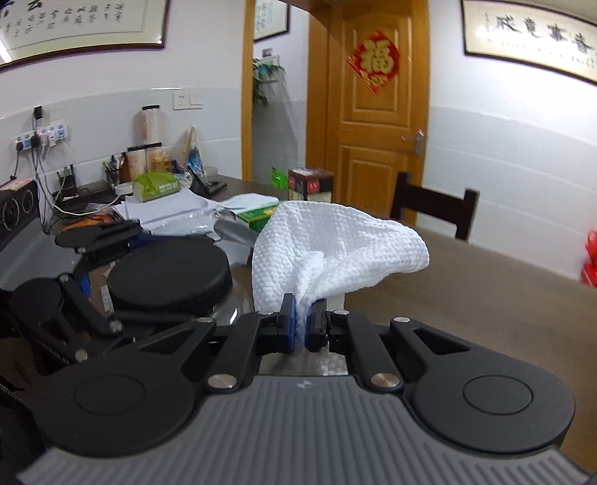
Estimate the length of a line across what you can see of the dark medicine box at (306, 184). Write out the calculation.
True size ≈ 8.6 cm
Edges: (288, 183), (333, 186)
Size in the image = √((333 − 288)² + (186 − 183)²) = 45 px
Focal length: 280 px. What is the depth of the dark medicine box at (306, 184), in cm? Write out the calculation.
Depth = focal length × true size ÷ size in the image = 280 × 8.6 ÷ 45 = 53.5 cm
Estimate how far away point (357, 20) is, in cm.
161.6
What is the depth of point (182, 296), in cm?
14.7
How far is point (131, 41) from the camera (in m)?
0.853
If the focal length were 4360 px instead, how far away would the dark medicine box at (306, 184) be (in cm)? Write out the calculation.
Depth = focal length × true size ÷ size in the image = 4360 × 8.6 ÷ 45 = 833.2 cm
